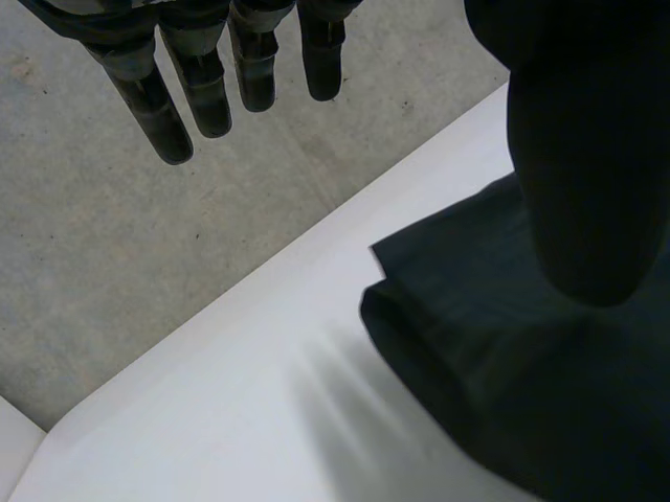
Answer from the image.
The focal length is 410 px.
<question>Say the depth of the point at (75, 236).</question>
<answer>59.6 centimeters</answer>
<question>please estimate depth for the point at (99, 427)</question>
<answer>49.0 centimeters</answer>
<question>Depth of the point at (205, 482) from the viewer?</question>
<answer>28.0 centimeters</answer>
